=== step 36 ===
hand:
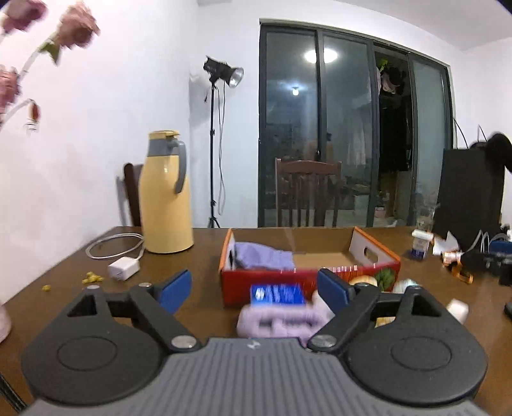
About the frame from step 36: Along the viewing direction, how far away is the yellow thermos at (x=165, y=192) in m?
0.54
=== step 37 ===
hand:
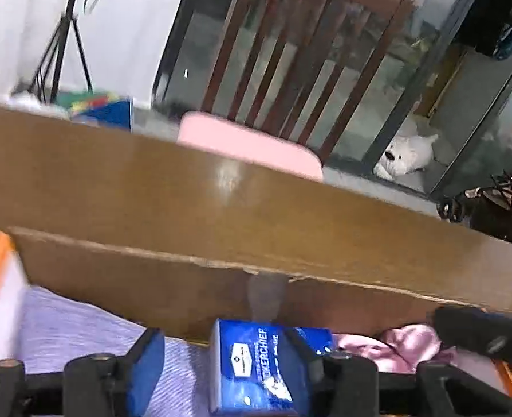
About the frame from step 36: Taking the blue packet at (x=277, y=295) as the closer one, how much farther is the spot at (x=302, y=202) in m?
1.24
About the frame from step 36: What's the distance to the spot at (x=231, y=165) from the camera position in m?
1.98
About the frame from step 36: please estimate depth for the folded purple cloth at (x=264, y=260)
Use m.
0.50
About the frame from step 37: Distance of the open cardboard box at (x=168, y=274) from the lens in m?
0.22
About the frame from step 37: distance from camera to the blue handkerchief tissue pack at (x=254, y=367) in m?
0.22
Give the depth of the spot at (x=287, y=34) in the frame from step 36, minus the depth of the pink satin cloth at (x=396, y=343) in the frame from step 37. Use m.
1.53
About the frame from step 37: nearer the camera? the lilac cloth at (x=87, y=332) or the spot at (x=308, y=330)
lilac cloth at (x=87, y=332)
